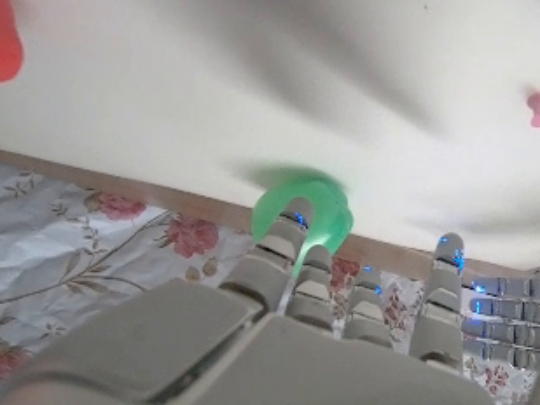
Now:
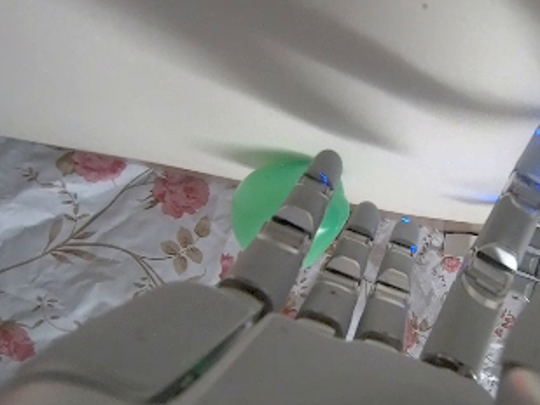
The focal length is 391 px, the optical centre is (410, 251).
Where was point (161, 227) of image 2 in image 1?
[171, 265]
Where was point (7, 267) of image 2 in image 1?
[23, 295]
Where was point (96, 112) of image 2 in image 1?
[155, 123]
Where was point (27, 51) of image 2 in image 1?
[127, 55]
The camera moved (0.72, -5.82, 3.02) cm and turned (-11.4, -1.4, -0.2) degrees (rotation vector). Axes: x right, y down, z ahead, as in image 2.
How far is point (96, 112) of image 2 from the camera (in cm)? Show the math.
Same point in image 1: (155, 123)
Lens distortion: small, but non-square pixels can throw off triangulation
Depth by eye ~ 20.7 cm
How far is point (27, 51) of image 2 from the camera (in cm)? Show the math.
Same point in image 1: (127, 55)
Lens distortion: small, but non-square pixels can throw off triangulation
Depth by eye ~ 14.5 cm
